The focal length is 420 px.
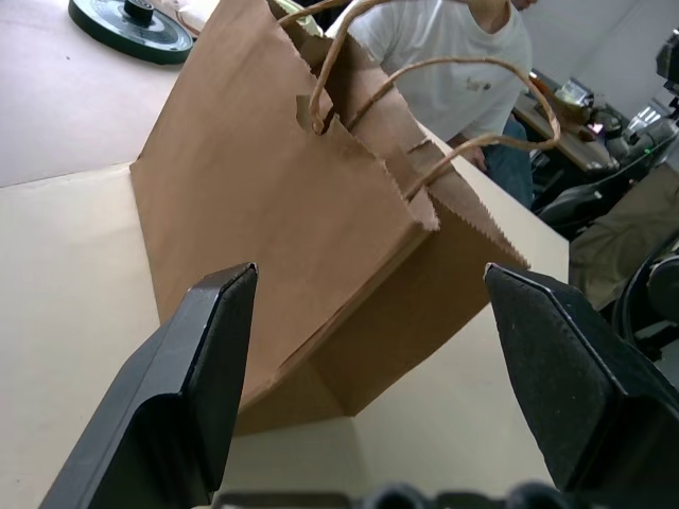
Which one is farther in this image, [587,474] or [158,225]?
[158,225]

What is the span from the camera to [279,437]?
217mm

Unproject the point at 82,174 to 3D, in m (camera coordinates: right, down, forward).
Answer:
(-0.167, -0.055, 0.268)

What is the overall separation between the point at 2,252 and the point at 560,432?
0.819 feet

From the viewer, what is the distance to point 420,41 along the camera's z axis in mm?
898

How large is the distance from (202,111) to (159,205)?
62 millimetres

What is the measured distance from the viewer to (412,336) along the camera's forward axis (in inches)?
7.24

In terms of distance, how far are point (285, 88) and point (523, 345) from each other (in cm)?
13.7

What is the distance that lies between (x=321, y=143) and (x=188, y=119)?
0.387 feet

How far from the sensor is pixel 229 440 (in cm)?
7.8

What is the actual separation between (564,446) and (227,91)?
20.0cm

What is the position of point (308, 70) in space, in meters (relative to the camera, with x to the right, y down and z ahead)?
(-0.013, -0.074, 0.163)

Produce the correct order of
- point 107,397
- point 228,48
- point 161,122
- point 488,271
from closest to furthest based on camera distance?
1. point 107,397
2. point 488,271
3. point 228,48
4. point 161,122

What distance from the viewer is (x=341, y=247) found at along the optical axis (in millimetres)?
140

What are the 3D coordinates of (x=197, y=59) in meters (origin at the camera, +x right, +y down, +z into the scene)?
(-0.081, -0.113, 0.235)

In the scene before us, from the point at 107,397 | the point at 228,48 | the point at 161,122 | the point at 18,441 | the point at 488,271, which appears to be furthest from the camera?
the point at 161,122

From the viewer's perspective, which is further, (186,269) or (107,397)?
(186,269)

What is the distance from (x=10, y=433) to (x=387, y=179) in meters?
0.174

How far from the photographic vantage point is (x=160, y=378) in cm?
6.2

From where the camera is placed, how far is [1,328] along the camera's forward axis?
18.4 cm

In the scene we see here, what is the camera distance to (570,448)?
7.0cm

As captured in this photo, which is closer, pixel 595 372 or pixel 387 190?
pixel 595 372

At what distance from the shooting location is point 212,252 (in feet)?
0.646
